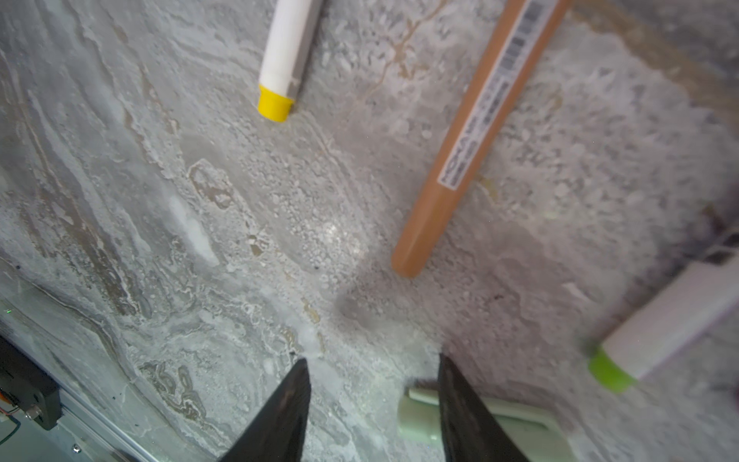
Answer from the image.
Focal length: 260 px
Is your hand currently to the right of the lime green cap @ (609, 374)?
No.

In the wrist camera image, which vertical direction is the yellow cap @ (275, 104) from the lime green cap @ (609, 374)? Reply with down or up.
Up.

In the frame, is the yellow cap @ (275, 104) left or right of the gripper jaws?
Left.

